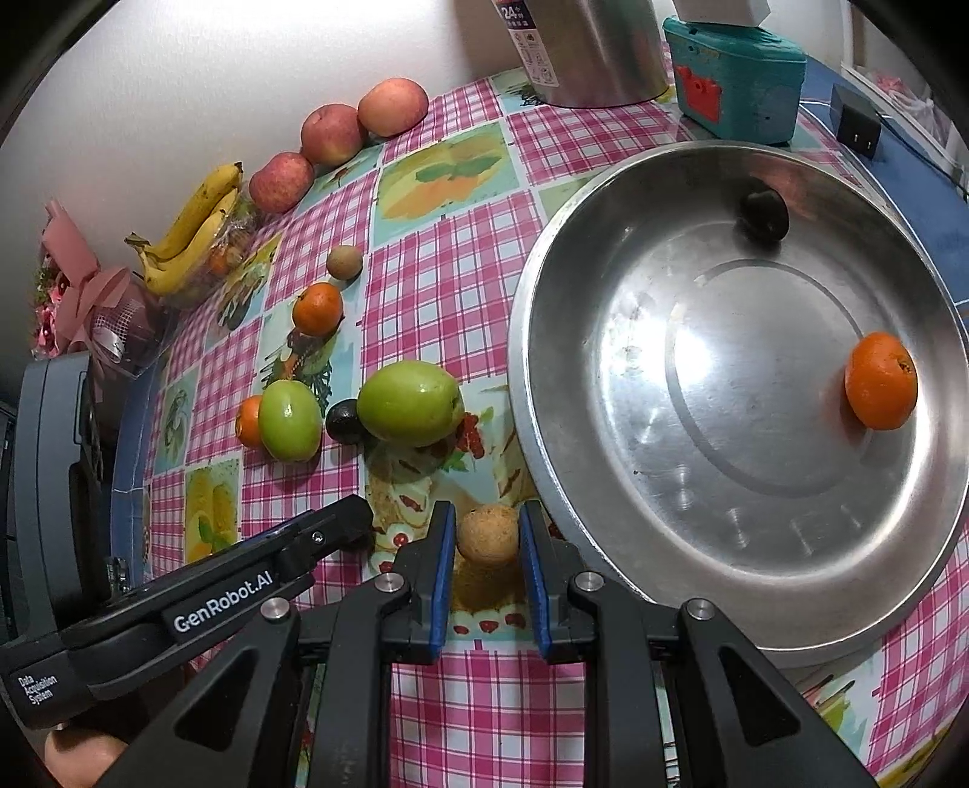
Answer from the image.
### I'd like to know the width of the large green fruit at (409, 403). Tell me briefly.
It measures about 49 millimetres.

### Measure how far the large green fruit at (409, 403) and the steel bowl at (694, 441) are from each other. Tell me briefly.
Around 117 millimetres.

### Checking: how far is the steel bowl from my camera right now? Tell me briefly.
I'd estimate 131 millimetres.

